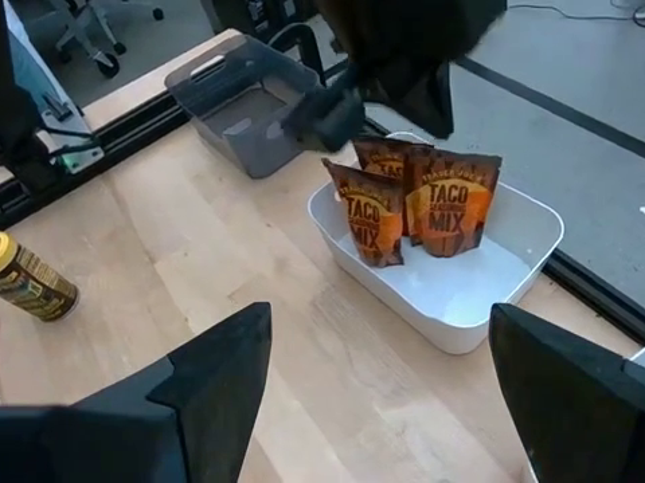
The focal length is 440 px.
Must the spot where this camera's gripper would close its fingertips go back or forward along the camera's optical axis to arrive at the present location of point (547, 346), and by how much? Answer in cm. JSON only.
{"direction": "back", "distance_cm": 3.0}

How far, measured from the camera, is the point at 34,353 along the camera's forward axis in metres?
0.47

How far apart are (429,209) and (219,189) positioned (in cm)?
28.7

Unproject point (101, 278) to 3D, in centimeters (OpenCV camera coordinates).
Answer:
(-25.8, 4.3, 51.5)

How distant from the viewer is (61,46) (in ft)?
8.82

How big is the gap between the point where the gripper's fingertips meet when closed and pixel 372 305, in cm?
31.9

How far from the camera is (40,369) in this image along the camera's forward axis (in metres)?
0.46

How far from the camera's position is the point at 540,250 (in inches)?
14.65

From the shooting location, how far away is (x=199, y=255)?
1.655 ft

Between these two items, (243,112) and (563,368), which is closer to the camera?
(563,368)

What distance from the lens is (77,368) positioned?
17.72 inches

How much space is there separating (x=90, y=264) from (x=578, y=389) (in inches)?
22.14

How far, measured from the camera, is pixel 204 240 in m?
0.52

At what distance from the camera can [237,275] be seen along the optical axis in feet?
1.56

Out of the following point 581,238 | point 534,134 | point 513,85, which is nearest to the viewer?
point 581,238

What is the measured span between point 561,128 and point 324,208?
5.116 ft

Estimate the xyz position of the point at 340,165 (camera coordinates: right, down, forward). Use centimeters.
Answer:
(1.6, -6.4, 36.9)

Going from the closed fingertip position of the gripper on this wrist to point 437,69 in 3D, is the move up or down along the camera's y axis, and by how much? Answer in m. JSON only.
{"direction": "up", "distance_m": 0.133}

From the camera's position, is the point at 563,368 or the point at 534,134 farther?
the point at 534,134

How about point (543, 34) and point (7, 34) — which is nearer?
point (7, 34)

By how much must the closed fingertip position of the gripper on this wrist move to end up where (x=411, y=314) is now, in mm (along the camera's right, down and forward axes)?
(63, 45, 265)

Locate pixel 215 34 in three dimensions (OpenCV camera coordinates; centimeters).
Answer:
(-60.6, -118.2, 249.0)

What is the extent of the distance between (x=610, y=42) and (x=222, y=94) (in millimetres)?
1981

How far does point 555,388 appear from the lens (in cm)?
7.6

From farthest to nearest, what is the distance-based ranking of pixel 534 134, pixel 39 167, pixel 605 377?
pixel 534 134, pixel 39 167, pixel 605 377

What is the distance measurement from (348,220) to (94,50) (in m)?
2.64

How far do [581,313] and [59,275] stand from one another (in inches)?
21.11
